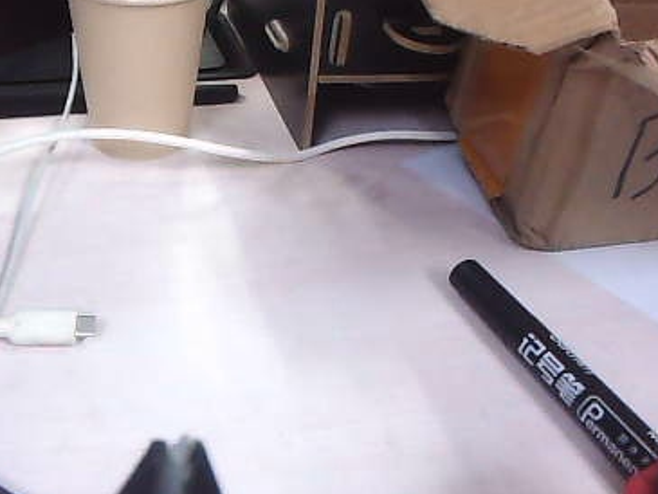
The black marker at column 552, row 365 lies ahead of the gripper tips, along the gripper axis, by 15.9 centimeters.
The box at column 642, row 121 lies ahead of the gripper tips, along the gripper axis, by 23.6 centimeters.
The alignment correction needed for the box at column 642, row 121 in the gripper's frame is 16.4 centimeters to the right and 7.7 centimeters down.
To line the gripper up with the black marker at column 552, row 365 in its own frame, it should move 11.4 centimeters to the right and 13.7 centimeters down.
